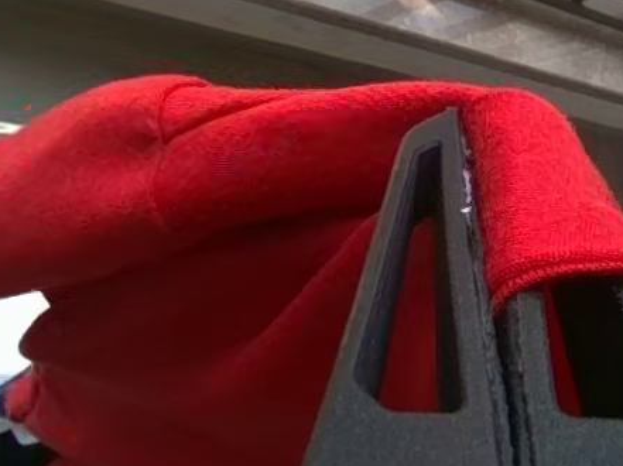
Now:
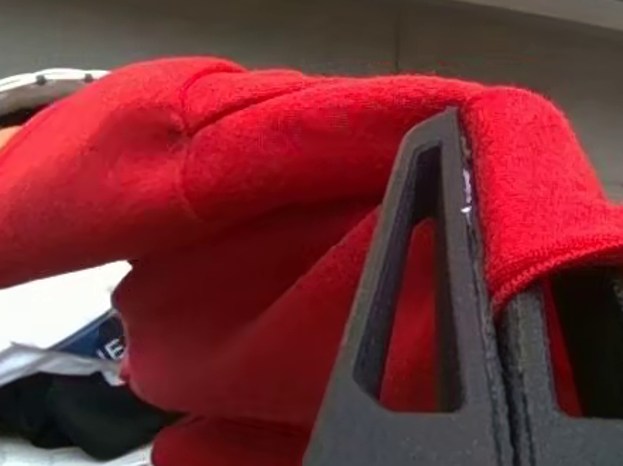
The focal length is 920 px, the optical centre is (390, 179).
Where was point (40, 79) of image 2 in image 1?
out of view
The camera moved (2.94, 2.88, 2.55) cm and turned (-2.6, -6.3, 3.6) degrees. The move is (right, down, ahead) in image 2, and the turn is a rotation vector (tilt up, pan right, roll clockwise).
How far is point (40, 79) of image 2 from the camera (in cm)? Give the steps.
In image 1: out of view, so can't triangulate
Depth by eye ≈ 79.2 cm
